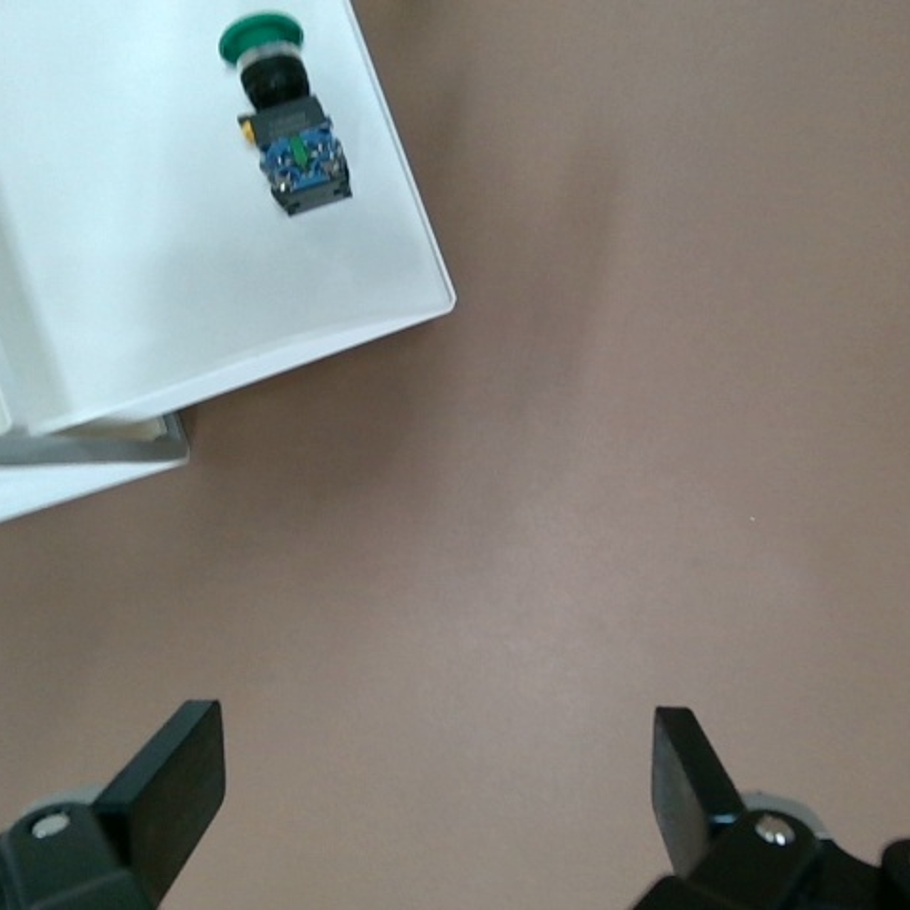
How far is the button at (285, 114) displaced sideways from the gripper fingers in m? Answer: 0.079m to the left or so.
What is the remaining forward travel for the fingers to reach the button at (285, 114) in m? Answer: 0.181m more.
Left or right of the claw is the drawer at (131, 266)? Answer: The answer is left.
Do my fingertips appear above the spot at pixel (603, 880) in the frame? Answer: Yes.
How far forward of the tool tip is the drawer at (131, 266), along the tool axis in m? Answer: 0.198m.
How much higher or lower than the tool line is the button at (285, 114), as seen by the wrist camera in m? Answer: Jog 0.191m up.
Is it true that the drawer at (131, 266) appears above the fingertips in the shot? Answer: Yes.
